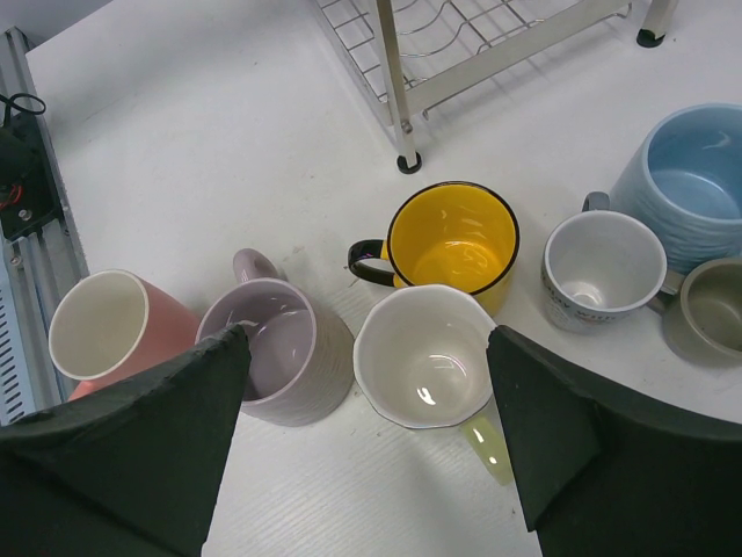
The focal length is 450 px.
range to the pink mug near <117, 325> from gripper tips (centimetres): 30.2
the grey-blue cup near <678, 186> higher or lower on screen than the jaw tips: higher
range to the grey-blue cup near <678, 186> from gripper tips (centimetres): 33.1
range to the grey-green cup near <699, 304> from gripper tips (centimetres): 29.1
